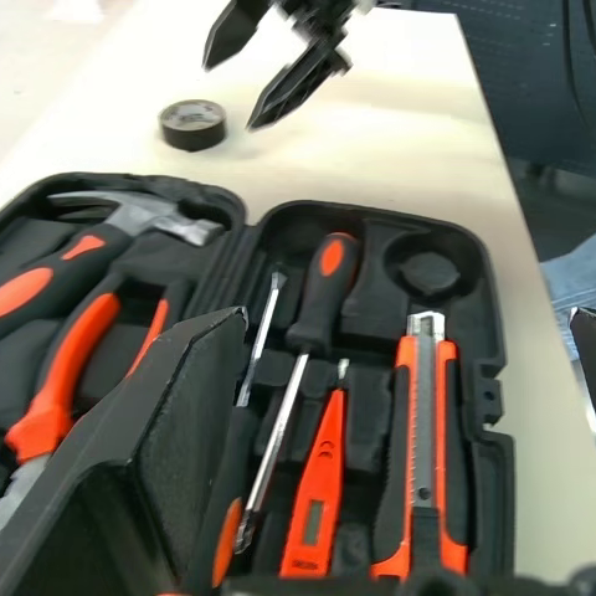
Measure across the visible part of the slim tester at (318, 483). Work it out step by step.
Physical size: about 1.7 cm
Opposite edges: (300, 480), (342, 489)
Size in the image = sqrt((342 - 300)^2 + (489 - 480)^2) = 43 px
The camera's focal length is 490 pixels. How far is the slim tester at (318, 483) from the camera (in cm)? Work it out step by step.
Distance from the camera = focal length * physical size / size in the image = 490 * 1.7 / 43 = 19.4 cm
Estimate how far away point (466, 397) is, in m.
0.229
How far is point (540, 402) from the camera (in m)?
0.258
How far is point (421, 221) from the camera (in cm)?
30.1
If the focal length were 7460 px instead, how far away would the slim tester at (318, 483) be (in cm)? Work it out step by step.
Distance from the camera = focal length * physical size / size in the image = 7460 * 1.7 / 43 = 294.9 cm
